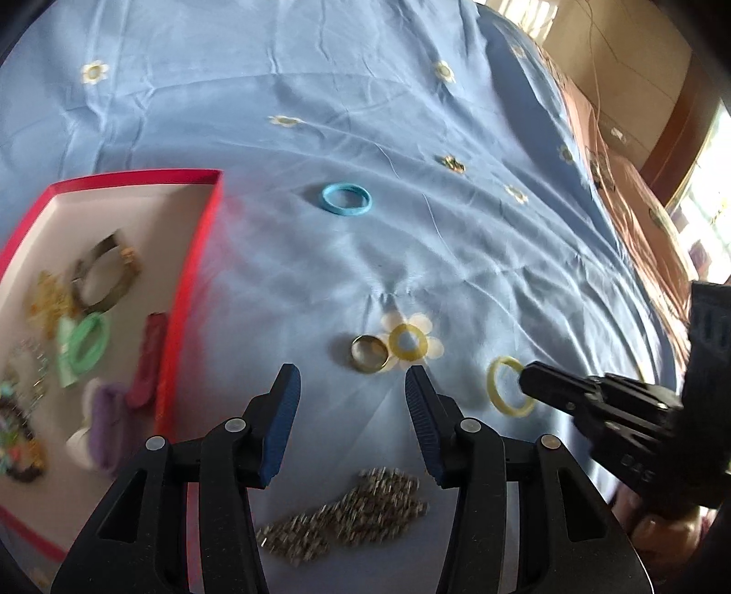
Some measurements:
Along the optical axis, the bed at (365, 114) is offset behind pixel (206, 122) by 78 mm.
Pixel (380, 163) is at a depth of 270 mm.
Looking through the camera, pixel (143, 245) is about 164 mm away.
